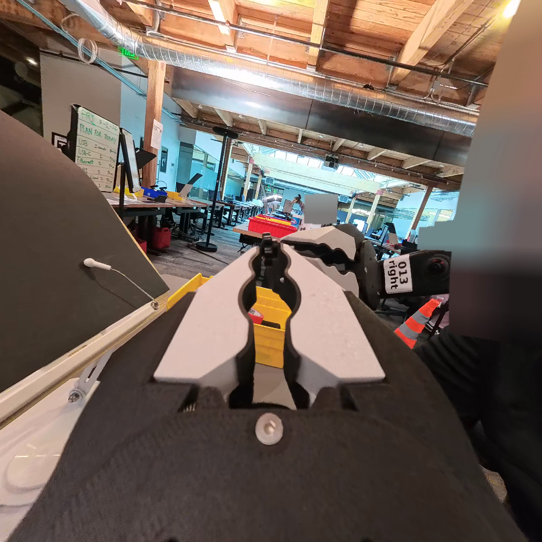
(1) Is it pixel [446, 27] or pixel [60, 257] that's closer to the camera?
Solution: Pixel [60, 257]
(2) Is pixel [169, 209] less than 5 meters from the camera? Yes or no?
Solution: Yes
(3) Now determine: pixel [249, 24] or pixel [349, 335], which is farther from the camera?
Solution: Pixel [249, 24]
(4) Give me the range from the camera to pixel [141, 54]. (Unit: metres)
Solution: 3.34 meters
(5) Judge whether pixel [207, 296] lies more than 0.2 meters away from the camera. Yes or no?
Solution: No
